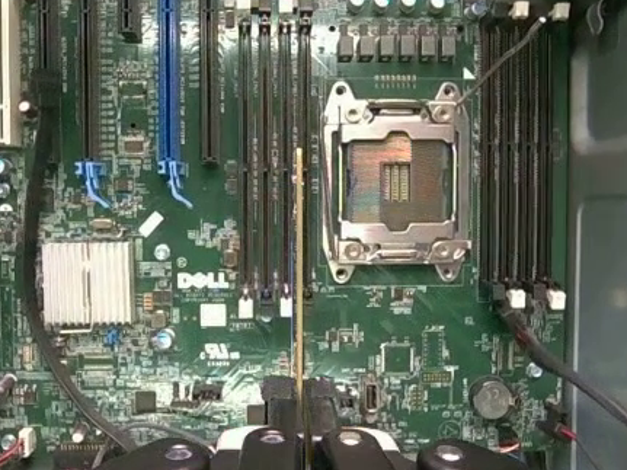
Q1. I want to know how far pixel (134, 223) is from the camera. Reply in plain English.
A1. 29.2 cm, roughly.

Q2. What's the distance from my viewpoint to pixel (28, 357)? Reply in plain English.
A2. Somewhere near 29.1 cm.

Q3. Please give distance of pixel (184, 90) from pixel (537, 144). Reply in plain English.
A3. Straight line: 18.6 cm.

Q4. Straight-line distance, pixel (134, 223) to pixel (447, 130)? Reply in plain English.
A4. Estimated: 16.8 cm.

